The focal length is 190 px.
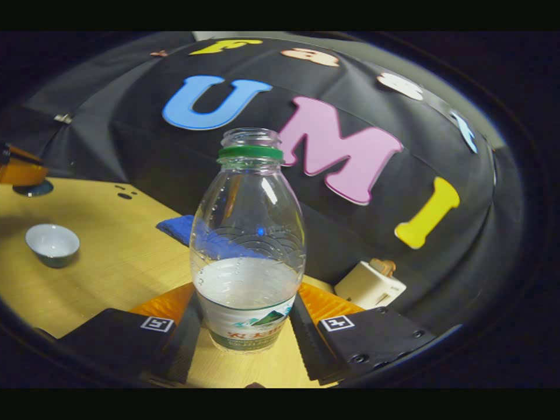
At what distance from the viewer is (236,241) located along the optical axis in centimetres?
8.7

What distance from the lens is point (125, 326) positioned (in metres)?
0.048

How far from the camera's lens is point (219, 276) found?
0.088 meters

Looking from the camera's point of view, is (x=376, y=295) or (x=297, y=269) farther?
(x=376, y=295)

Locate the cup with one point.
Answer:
[53,245]

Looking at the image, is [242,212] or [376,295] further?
[376,295]

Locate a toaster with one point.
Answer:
(370, 283)

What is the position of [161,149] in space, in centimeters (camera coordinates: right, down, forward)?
(-40.8, -26.6, 56.9)

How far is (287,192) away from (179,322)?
0.098 meters

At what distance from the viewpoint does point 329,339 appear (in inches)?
2.53

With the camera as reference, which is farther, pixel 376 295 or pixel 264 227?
pixel 376 295

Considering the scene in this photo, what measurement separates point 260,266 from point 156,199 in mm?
685

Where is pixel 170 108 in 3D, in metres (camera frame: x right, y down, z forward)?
(-0.370, -0.447, 0.534)

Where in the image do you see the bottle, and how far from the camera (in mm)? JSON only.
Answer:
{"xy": [248, 245], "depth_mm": 88}

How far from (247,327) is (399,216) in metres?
0.686

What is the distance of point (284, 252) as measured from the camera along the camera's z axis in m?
0.095

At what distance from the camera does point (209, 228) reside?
0.089m

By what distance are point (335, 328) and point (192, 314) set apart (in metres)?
0.079

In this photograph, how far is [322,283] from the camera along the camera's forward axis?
24.81 inches

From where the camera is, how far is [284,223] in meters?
0.096
